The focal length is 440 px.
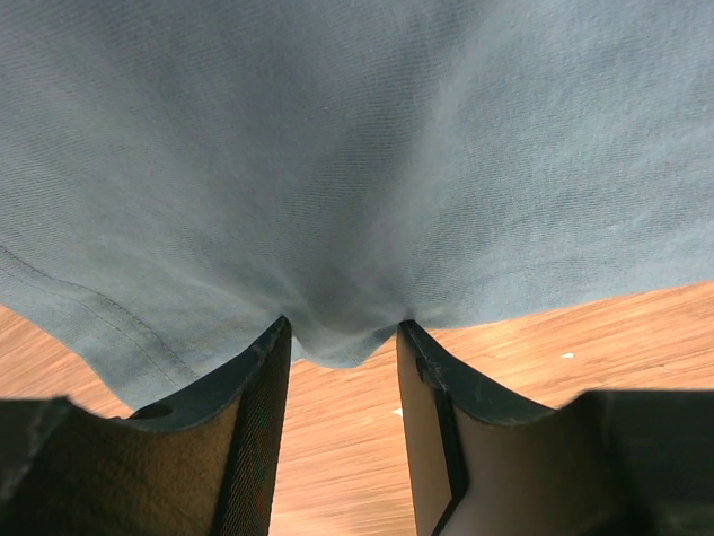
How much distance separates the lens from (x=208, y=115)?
0.095 meters

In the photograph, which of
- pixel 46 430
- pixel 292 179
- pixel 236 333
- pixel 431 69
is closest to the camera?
pixel 46 430

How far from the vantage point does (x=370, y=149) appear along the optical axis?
9.8 centimetres

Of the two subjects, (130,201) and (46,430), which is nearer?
(46,430)

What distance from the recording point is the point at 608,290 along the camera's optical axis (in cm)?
13.1

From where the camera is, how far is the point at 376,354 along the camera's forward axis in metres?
0.164

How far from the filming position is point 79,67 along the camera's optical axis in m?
0.087

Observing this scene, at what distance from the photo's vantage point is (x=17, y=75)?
89 millimetres

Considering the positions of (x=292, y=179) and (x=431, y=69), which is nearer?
(x=431, y=69)

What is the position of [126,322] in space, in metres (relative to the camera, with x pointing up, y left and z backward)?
(-0.019, 0.080, -0.152)

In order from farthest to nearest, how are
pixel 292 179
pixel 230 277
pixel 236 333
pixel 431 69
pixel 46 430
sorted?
pixel 236 333 → pixel 230 277 → pixel 292 179 → pixel 431 69 → pixel 46 430

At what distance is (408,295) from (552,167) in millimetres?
54

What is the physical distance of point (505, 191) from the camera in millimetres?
106

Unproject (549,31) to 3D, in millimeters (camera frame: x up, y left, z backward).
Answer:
(43, -35, -80)

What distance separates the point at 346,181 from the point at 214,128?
3.2cm

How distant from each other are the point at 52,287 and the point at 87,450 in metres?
0.125

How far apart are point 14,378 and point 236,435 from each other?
17.6cm

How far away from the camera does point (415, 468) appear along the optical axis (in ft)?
0.349

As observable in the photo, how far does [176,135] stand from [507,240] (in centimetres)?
8.5

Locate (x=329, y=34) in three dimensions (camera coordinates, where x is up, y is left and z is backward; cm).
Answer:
(4.3, 0.5, -8.1)

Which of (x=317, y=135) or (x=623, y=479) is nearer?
(x=623, y=479)

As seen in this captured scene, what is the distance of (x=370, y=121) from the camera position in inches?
3.66

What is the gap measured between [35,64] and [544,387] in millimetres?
185
